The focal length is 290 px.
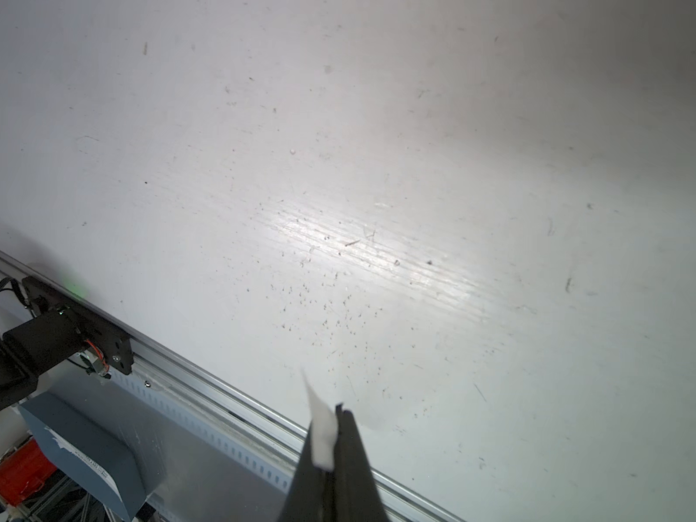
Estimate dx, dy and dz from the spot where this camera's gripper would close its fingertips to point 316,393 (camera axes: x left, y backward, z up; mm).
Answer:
(24, -176, -64)

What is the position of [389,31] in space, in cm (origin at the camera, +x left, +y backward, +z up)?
(-2.0, -14.4, 10.5)

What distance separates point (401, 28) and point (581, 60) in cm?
7.7

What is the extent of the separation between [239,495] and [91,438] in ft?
1.076

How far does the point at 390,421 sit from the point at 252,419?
0.169m

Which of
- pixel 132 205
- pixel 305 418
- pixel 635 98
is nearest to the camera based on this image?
pixel 635 98

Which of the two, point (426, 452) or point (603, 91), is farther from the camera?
point (426, 452)

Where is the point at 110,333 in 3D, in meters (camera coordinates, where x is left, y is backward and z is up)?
(0.301, -0.352, -0.086)

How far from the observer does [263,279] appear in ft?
0.780

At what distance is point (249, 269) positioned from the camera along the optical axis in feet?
0.782

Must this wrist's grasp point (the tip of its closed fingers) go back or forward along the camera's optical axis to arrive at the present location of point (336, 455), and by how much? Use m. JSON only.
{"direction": "back", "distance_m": 0.020}

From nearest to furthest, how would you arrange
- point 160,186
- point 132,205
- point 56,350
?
point 160,186, point 132,205, point 56,350

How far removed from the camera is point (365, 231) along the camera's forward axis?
19.0cm

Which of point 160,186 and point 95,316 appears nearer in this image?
point 160,186

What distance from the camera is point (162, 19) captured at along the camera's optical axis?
17.9 cm

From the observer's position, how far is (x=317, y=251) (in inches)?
8.23

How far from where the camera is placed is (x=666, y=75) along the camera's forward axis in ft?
0.398

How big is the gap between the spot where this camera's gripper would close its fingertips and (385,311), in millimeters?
119

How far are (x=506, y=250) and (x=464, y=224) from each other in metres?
0.026

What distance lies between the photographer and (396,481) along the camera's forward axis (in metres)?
0.283

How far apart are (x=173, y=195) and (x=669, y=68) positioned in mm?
294

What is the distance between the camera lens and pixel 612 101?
5.09 inches

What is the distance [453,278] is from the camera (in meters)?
0.183

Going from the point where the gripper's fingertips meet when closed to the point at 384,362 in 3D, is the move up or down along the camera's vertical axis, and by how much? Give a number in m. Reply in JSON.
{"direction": "down", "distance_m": 0.023}

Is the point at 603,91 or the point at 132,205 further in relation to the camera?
the point at 132,205

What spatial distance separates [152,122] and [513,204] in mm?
251

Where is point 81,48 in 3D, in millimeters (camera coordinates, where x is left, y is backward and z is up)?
(203, -209, 151)
